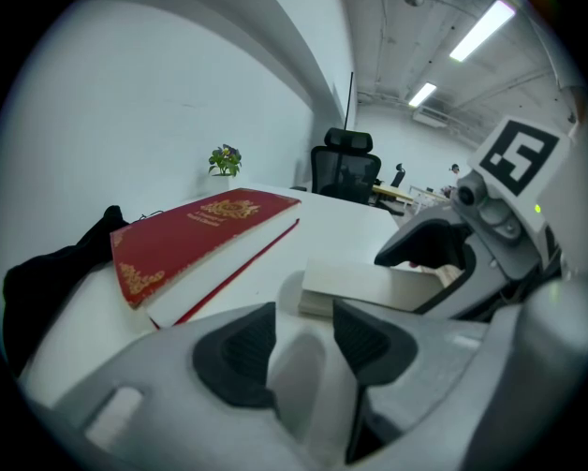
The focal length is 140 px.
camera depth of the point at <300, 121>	82 centimetres
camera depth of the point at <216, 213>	19 centimetres
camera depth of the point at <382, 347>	5 centimetres
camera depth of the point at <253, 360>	6 centimetres
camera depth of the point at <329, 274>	12 centimetres
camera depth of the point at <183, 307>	10 centimetres
